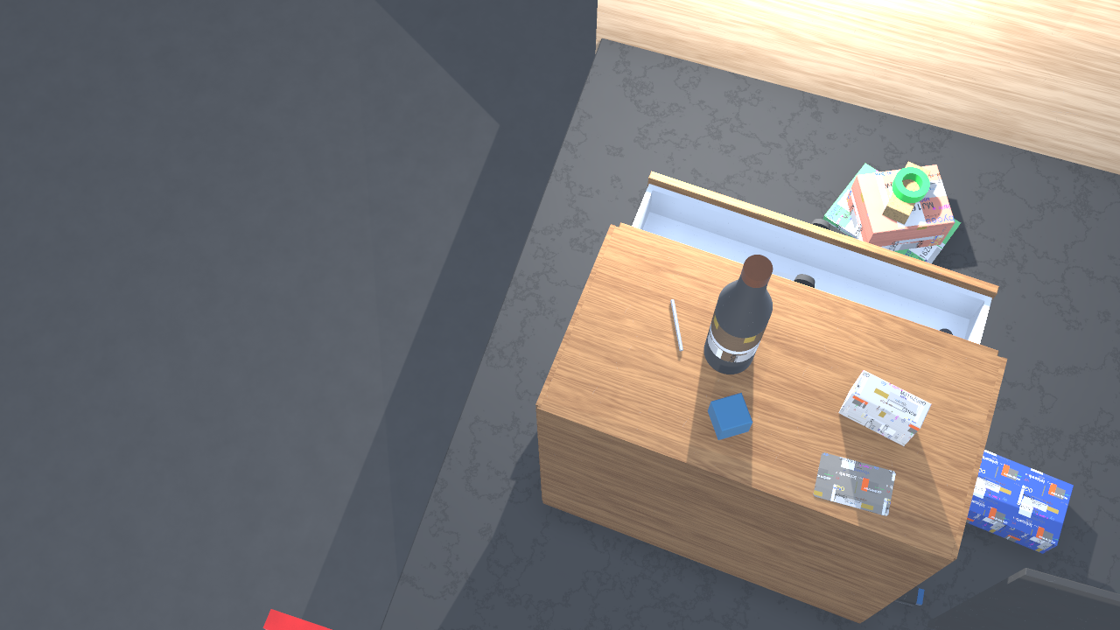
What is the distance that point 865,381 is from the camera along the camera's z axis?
1.318m

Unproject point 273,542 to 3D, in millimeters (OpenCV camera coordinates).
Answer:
(-598, 473, 2454)

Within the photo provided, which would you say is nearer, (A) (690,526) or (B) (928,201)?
(A) (690,526)

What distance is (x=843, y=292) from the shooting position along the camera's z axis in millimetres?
1631

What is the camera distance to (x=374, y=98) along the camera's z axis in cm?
288.7

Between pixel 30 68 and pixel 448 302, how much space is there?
123.9 cm

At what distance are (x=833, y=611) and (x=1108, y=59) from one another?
92.8 centimetres

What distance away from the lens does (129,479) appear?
2509 mm

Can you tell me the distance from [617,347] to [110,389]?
1587mm

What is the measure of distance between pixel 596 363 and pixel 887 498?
368 millimetres

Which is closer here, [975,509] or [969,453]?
[969,453]

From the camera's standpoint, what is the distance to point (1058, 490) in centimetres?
174.1

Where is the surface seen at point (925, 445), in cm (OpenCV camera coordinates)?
(42.3, 15.1, 136.2)

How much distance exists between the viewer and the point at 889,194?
1.898 metres

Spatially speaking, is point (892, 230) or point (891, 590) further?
point (892, 230)

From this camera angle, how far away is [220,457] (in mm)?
2527

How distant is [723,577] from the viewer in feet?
5.738

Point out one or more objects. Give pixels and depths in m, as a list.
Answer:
- bottle [740, 318]: 1.260 m
